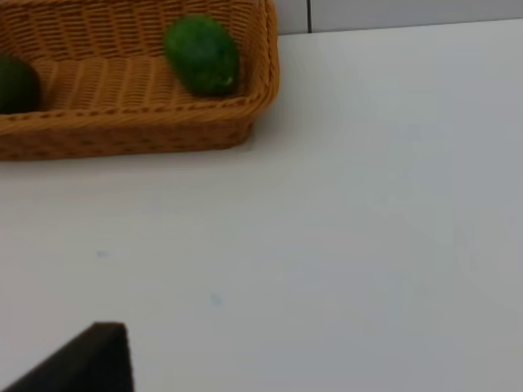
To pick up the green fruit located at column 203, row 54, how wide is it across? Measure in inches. Around 2.6 in
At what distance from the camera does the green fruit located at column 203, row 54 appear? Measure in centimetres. Around 55.9 cm
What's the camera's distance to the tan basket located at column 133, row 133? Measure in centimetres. Around 51.4 cm
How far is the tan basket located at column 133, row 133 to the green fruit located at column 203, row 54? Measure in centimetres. Around 10.3 cm
